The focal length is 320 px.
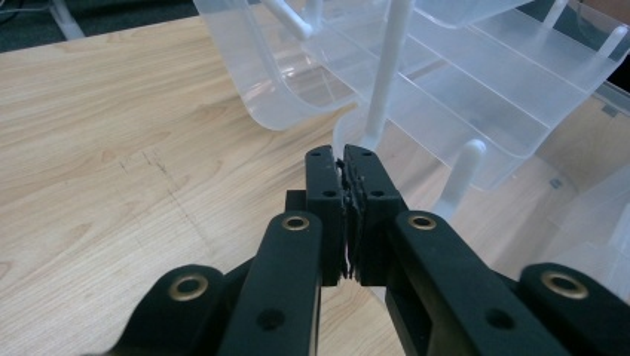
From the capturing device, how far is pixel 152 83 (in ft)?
1.161

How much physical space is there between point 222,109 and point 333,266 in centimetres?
30.1

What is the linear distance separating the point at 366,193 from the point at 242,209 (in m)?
0.211

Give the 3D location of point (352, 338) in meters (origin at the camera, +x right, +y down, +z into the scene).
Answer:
(0.028, 0.117, 0.234)

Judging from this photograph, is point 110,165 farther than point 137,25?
No

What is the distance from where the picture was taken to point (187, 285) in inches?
2.42

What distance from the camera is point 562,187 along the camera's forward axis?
37.9 cm

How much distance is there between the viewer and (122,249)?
241 mm

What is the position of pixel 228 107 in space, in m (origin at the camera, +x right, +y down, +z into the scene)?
(-0.095, -0.078, 0.354)

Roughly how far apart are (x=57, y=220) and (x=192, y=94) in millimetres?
178

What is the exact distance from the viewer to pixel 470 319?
0.162 feet

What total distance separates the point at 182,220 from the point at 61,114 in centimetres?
16.7

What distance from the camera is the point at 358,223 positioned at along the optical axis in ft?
0.288

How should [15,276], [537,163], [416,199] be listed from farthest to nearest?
[537,163]
[416,199]
[15,276]

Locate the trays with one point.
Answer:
[446,82]

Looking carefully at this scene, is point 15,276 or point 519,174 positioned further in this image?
point 519,174

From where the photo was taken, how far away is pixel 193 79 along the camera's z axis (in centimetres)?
37.1

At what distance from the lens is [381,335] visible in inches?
9.39
